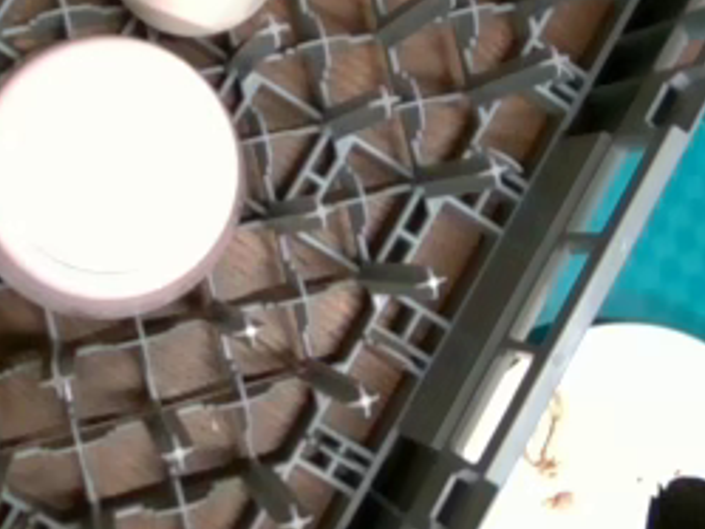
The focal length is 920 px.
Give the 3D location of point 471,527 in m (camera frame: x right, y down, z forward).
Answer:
(0.043, 0.099, 0.369)

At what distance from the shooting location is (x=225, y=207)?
13.55 inches

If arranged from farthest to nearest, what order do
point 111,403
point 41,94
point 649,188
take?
point 111,403 > point 649,188 > point 41,94

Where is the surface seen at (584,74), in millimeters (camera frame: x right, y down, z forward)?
(112, -94, 469)

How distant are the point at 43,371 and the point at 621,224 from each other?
0.25 m

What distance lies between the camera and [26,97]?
1.043ft

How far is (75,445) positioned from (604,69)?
31.4 cm

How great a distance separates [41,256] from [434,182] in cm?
19.4

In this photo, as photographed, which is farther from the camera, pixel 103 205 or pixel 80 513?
pixel 80 513

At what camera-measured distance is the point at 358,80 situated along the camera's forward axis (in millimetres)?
446

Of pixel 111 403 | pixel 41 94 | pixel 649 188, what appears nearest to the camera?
pixel 41 94

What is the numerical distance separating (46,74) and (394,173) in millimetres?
185

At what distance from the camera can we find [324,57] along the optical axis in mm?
429

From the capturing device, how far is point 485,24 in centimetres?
46.2

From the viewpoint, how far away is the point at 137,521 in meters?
0.42

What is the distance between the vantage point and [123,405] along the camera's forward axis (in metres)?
0.41

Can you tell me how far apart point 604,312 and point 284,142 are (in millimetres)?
187

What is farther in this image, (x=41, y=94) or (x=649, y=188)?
(x=649, y=188)

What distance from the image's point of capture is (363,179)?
445mm

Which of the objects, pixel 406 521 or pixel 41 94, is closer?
pixel 41 94

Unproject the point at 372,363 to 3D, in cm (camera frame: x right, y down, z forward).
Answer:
(0.7, 4.6, 45.1)

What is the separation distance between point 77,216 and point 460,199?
0.20 metres

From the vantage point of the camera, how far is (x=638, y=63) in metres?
0.46
